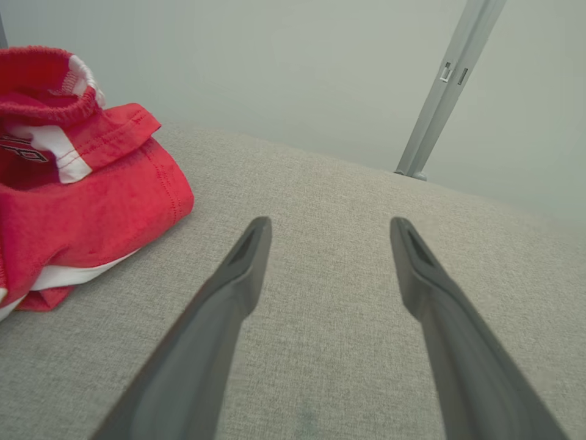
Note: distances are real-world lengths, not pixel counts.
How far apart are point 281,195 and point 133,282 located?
155mm

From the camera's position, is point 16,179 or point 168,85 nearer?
point 16,179

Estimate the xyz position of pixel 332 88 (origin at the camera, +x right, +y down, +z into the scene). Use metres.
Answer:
(0.088, -0.290, 0.640)

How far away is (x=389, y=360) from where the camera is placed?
193 millimetres

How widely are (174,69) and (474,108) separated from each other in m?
0.681

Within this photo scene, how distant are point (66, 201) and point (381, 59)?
1.984ft

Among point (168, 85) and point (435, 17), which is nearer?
point (435, 17)

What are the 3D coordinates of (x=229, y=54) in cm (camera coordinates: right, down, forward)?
(-13.7, -35.5, 63.5)

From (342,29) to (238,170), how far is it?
1.407 ft

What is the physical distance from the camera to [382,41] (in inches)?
22.35

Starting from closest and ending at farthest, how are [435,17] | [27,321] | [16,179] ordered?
[27,321] < [16,179] < [435,17]

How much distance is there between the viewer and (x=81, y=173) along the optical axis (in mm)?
202

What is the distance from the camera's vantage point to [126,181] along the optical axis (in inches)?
8.80

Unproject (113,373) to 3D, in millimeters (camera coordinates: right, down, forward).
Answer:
(-97, 83, 169)

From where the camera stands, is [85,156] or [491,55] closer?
[85,156]

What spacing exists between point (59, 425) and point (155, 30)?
2.355 feet

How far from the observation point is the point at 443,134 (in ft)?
2.197

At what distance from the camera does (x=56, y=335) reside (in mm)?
178

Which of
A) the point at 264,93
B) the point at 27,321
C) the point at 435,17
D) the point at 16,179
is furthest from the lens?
the point at 264,93

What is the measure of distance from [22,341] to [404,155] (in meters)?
0.718

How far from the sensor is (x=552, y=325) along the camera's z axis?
0.233 m

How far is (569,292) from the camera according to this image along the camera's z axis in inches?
10.62

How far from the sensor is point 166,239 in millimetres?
242
